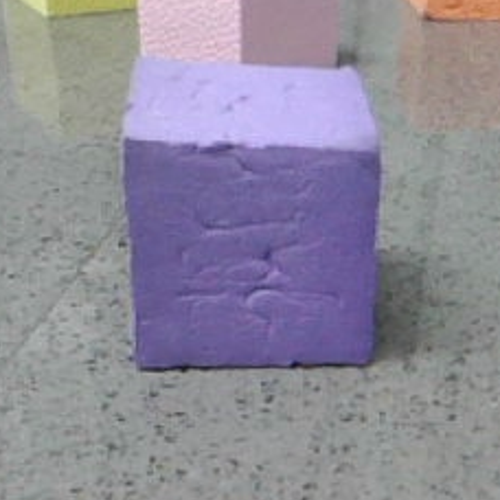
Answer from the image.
How far should the jaws open to grab the purple cube at 253,165 in meters? -> 0.057 meters
